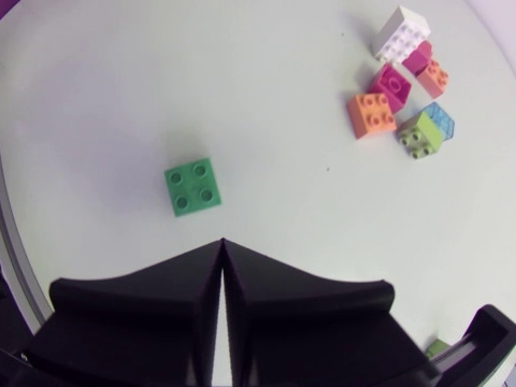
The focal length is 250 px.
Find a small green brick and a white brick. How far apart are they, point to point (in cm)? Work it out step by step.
Small green brick: at (192, 185), depth ~ 15.5 cm
White brick: at (402, 31), depth ~ 13.7 cm
Gap across the image ~ 21.3 cm
Depth gap = 15.5 - 13.7 = 1.8 cm
Straight-line distance = sqrt(gap across the image**2 + depth gap**2) = sqrt(21.3**2 + 1.8**2) = 21.4 cm
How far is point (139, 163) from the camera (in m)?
0.18
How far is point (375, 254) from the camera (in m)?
0.16
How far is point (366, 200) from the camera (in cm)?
16.9
